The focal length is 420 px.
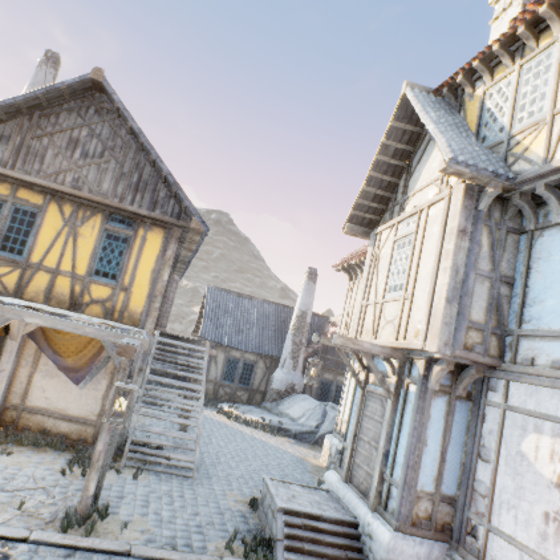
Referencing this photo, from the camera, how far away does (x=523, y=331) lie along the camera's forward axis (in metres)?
7.02

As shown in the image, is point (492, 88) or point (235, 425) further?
point (235, 425)

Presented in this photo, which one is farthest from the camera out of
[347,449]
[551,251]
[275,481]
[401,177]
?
[401,177]

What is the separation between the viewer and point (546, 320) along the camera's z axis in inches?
265

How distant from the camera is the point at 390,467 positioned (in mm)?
7855

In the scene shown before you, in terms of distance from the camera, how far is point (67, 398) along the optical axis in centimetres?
1006

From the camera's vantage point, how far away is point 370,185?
11116mm

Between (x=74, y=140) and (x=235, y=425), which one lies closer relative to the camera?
(x=74, y=140)

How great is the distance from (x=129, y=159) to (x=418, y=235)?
7.30m

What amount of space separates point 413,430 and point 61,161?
32.5ft

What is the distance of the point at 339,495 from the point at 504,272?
556 centimetres

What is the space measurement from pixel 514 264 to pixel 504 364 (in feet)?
5.65

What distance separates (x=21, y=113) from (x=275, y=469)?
38.8 feet

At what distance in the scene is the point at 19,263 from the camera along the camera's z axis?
392 inches

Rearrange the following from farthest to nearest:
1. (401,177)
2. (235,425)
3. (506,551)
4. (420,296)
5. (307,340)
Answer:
(307,340) > (235,425) > (401,177) > (420,296) > (506,551)

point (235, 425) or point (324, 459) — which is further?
point (235, 425)

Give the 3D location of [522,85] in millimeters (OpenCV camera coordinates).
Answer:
(4273, -3458, 7735)

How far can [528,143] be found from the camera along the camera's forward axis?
7179 mm

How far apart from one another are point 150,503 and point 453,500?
5.50 meters

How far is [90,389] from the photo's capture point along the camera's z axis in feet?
33.5

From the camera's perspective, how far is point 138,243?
10.8m

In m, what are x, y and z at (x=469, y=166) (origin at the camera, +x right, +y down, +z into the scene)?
(3.06, -1.86, 7.08)

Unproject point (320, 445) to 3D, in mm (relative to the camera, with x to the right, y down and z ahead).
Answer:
(1601, 6746, 17604)
